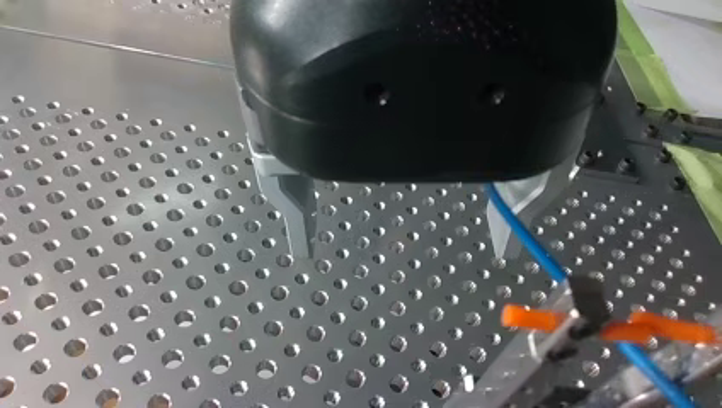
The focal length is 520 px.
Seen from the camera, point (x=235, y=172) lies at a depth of 11.9 inches.
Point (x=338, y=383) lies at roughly 9.1 inches from the camera.
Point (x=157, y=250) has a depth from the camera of 10.2 inches.
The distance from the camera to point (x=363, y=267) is 10.9 inches.
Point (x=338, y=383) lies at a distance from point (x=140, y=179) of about 6.2 inches.
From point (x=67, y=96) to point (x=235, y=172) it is 4.6 inches.
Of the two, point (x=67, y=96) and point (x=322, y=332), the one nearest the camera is point (x=322, y=332).
